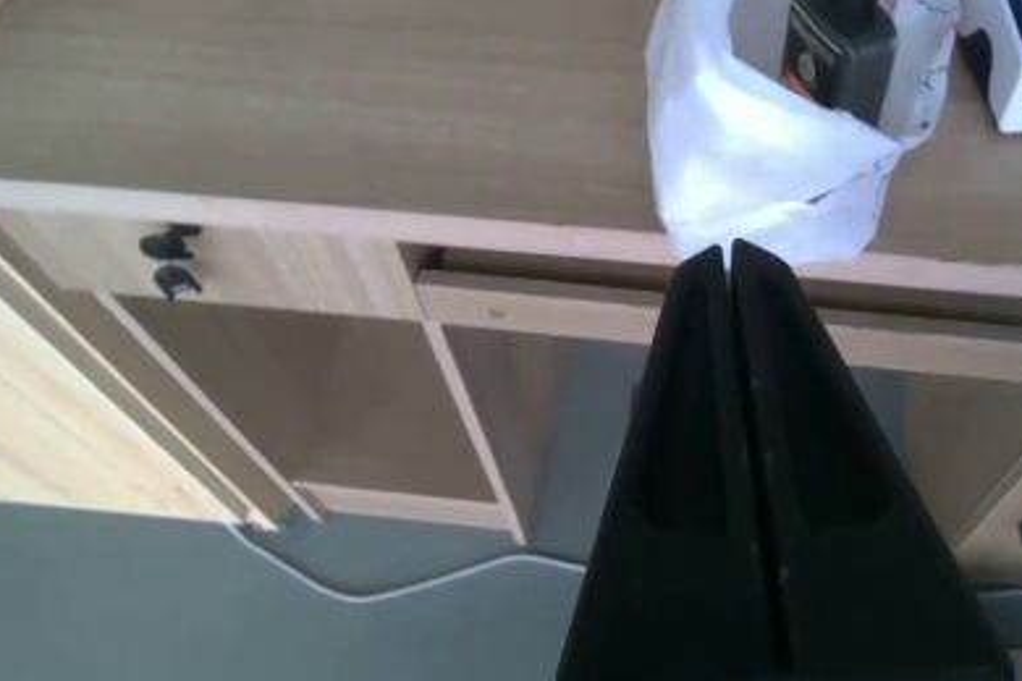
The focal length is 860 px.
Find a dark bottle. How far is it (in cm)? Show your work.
Pixel: (842, 35)
Opposite edges: (791, 15), (893, 35)
Span in pixels = √((893 − 791)² + (35 − 15)²) = 104 px
Real span ≈ 5.7 cm
Distance = focal length × real span / span in pixels = 860 × 5.7 / 104 = 47.1 cm
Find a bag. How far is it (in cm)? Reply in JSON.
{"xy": [774, 166], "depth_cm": 42.5}
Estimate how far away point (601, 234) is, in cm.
49.9
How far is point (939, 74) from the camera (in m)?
0.507
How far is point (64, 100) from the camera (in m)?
0.554
